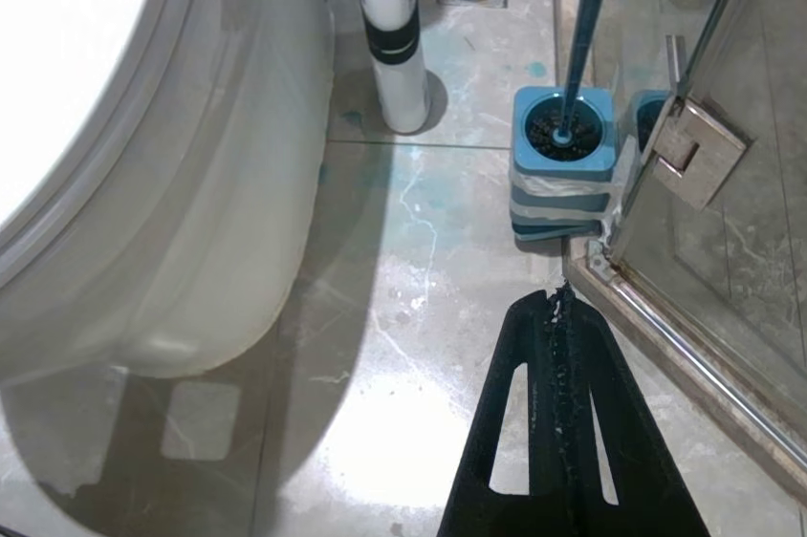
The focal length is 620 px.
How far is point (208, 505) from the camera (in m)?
0.645
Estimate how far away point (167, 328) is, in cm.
36.3
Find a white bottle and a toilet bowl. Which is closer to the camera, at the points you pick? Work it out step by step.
White bottle: at (394, 83), depth ≈ 69.4 cm
Toilet bowl: at (100, 124), depth ≈ 23.7 cm
Compare the depths: 23.7 < 69.4
Answer: toilet bowl
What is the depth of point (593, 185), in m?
0.574
